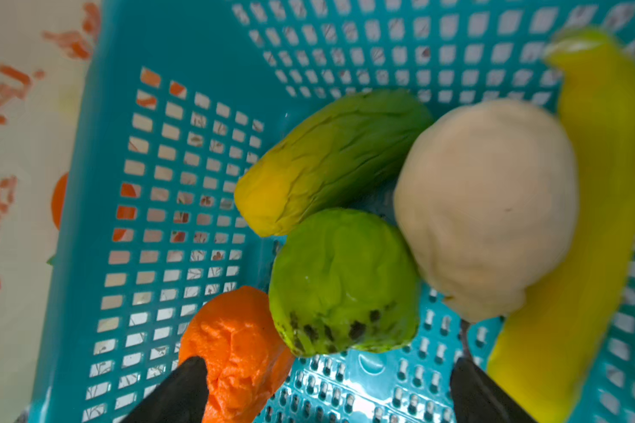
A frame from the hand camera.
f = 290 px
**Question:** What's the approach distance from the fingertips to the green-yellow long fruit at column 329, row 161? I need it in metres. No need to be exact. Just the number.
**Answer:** 0.08

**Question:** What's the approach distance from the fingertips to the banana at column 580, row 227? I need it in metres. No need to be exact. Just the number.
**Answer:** 0.04

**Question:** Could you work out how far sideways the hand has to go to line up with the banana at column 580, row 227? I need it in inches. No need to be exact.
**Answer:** 4 right

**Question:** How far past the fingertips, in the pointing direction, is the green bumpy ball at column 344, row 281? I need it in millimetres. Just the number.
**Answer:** 26

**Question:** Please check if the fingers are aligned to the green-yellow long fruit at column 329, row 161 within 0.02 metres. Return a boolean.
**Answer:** False

